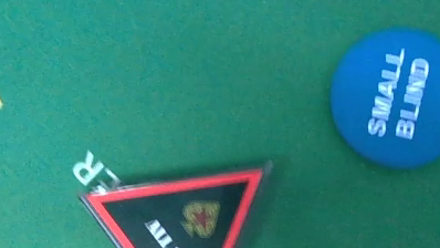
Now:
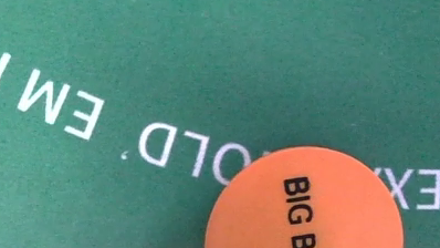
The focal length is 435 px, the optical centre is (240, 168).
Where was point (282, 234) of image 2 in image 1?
out of view
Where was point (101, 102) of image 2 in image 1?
out of view
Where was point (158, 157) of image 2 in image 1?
out of view
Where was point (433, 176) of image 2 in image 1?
out of view
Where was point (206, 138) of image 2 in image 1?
out of view
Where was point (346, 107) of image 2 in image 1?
out of view
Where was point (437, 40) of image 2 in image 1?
out of view
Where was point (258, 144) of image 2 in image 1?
out of view
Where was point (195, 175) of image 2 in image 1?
out of view
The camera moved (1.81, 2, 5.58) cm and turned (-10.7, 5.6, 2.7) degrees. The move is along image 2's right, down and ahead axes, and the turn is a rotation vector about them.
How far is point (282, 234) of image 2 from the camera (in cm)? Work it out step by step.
In image 1: out of view, so can't triangulate
Depth by eye ≈ 10.5 cm
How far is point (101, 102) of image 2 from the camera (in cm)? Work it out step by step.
In image 1: out of view, so can't triangulate
Depth by eye ≈ 10.3 cm
